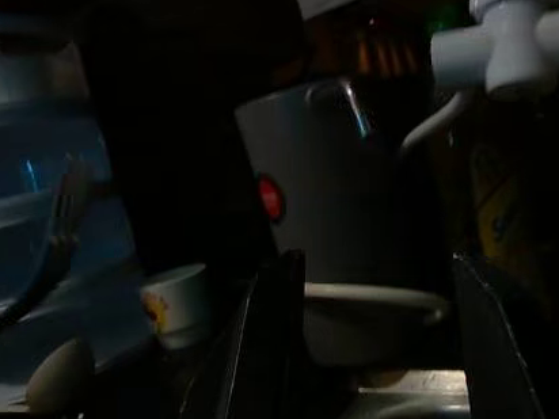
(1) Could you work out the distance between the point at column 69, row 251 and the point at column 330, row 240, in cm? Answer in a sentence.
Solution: They're about 33.8 cm apart.
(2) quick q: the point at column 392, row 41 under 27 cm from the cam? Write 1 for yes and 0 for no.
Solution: 0
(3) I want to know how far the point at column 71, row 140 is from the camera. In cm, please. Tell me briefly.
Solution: 68.7 cm.
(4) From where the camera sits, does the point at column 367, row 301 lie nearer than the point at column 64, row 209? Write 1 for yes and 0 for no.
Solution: 1
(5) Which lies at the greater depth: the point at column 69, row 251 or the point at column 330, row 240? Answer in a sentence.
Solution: It's the point at column 69, row 251.
